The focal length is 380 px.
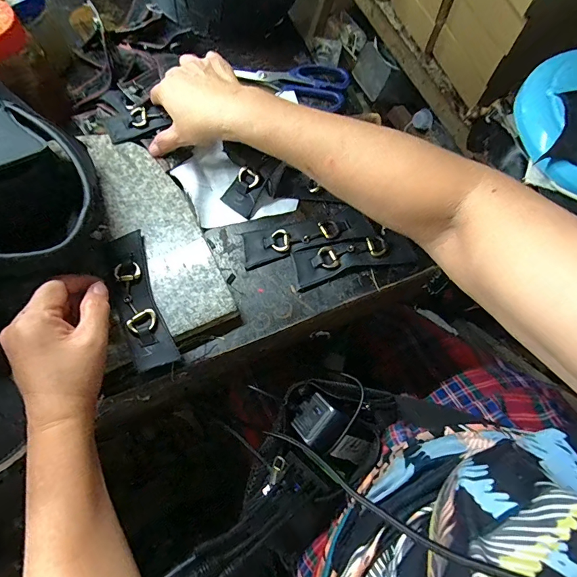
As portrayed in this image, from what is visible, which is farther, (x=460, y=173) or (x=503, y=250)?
(x=460, y=173)

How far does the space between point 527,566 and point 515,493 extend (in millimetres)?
36

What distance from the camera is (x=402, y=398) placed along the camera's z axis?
45.6 centimetres

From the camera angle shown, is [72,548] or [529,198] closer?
[72,548]

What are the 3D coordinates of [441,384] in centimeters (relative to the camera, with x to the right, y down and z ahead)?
(20.6, 12.9, 51.0)

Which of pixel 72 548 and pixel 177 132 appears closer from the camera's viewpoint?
pixel 72 548

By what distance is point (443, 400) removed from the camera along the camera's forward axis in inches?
19.48

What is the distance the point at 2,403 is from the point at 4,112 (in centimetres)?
23.7

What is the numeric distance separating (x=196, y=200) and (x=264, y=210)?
0.242 ft

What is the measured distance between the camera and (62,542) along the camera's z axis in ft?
0.770

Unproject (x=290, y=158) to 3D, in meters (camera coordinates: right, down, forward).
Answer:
(0.002, -0.116, 0.341)

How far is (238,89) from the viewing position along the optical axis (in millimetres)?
345

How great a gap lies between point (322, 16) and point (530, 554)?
163.0cm

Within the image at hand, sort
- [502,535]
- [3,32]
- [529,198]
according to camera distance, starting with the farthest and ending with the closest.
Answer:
[3,32] > [529,198] > [502,535]

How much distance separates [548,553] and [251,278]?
0.980 ft

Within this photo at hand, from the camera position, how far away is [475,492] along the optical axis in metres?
0.236

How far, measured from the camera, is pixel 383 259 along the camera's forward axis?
15.46 inches

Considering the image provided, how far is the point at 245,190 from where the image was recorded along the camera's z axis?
41.4 centimetres

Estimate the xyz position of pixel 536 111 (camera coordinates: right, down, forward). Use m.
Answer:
(0.377, -0.270, 0.578)

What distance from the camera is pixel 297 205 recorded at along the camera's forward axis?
0.424 m

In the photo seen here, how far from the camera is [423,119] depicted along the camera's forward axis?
111.8 centimetres

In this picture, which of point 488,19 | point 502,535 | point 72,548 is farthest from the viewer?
point 488,19

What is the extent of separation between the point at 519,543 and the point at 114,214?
0.413 m
